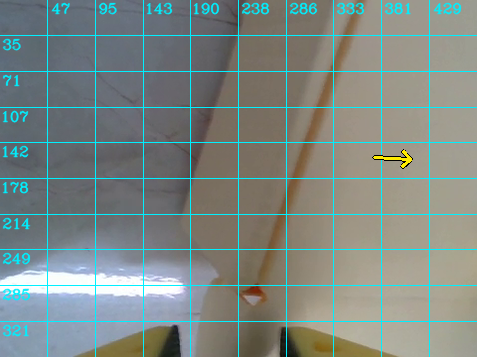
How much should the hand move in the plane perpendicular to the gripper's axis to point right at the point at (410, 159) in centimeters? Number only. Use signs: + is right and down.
(4.8, -3.7)
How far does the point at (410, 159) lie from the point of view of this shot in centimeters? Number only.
10.3
